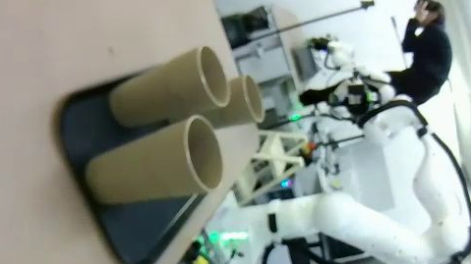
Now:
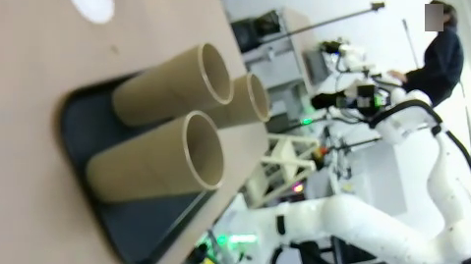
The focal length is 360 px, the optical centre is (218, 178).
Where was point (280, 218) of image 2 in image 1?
[272, 216]
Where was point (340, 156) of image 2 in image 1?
[328, 152]
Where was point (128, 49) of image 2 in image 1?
[124, 50]
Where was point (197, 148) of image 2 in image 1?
[196, 151]
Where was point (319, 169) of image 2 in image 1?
[307, 165]
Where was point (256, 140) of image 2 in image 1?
[249, 140]
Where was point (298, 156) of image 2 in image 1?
[286, 152]
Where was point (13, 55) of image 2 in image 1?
[12, 58]
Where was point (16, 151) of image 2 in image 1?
[17, 155]
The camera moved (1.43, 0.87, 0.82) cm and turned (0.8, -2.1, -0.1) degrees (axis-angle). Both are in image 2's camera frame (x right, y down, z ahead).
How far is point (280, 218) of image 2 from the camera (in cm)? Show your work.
Match in image 1: (272, 216)
Lens distortion: small
With the camera's turn undone = (272, 216) rotated by (-0.8, 2.1, 0.1) degrees = (286, 221)
Parallax in x = 286 - 280 = 6 px, too small to triangulate
Depth ≈ 98.2 cm
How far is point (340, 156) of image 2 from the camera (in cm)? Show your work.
Match in image 1: (328, 152)
Lens distortion: too large to triangulate
Depth ≈ 276.2 cm
